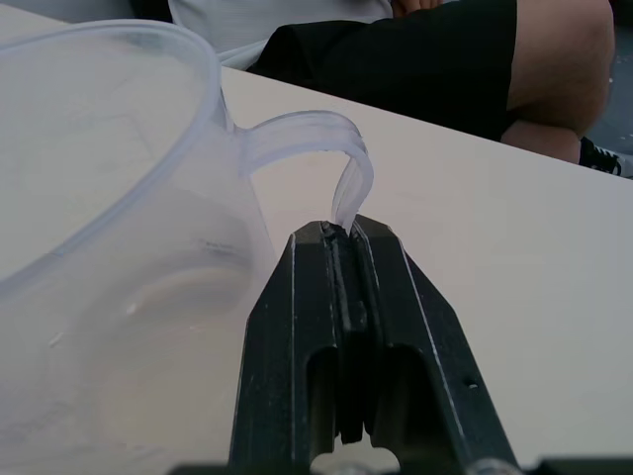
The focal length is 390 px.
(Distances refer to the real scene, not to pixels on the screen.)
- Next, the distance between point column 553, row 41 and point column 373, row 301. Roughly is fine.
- 51 centimeters
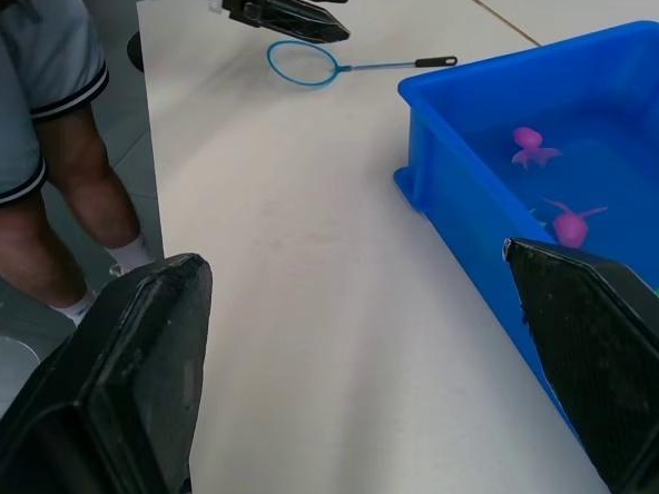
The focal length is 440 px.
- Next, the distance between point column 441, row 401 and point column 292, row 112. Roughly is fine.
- 28 centimeters
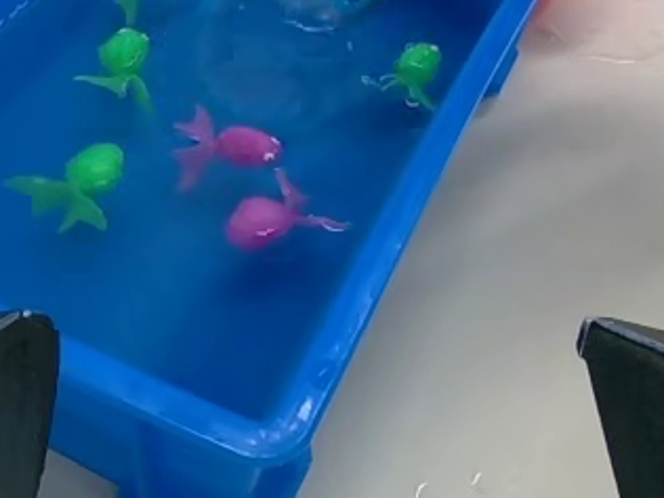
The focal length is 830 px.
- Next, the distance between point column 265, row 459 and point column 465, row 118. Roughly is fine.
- 13 centimeters
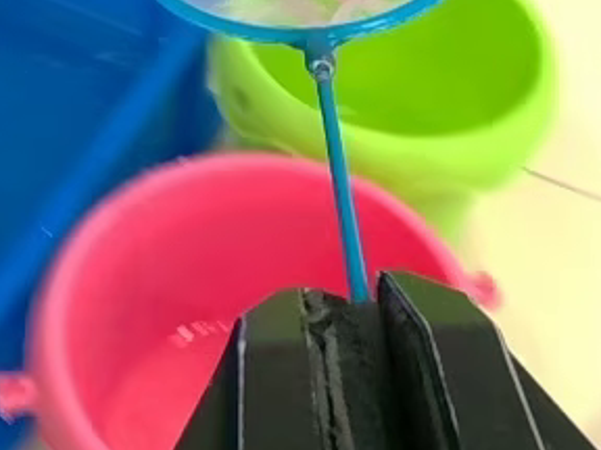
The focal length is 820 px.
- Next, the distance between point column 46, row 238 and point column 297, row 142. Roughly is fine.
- 8 centimeters
